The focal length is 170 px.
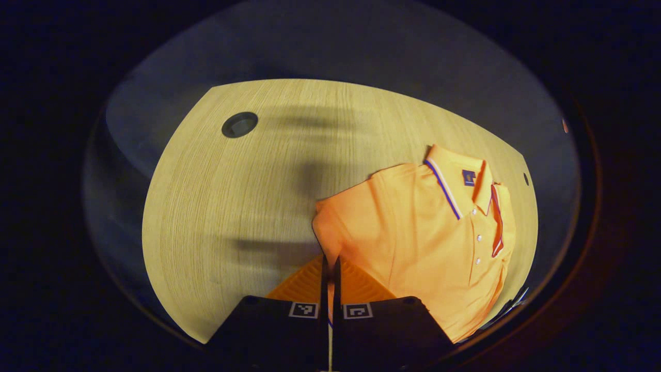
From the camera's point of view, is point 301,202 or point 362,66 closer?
point 301,202

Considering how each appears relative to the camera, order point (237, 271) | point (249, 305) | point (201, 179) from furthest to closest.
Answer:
point (201, 179) > point (237, 271) > point (249, 305)

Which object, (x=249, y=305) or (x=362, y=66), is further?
(x=362, y=66)

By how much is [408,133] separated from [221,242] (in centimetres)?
30.1

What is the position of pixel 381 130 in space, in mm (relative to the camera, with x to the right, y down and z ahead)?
(74, -96, 216)

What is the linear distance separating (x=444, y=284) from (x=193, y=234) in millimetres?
324

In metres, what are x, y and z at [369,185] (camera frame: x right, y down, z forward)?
(0.044, -0.005, 0.182)

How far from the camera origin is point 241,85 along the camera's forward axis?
0.763 ft

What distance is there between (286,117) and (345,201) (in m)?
0.16

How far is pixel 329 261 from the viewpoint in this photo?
138mm

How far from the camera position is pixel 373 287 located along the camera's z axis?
0.09m

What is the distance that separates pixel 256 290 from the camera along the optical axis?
0.430 ft

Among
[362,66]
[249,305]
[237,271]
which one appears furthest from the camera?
[362,66]

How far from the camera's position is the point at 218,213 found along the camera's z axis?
155 millimetres

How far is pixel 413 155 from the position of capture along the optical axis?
20.8 cm

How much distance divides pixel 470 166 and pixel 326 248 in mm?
284

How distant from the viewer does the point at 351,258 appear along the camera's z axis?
0.15 m

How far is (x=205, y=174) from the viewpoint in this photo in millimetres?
168

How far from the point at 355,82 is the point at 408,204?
0.872 ft

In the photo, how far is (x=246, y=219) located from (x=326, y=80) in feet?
0.97

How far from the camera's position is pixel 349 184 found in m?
0.18

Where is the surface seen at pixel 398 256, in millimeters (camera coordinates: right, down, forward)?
(75, 82, 157)

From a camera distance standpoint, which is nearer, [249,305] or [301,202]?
[249,305]
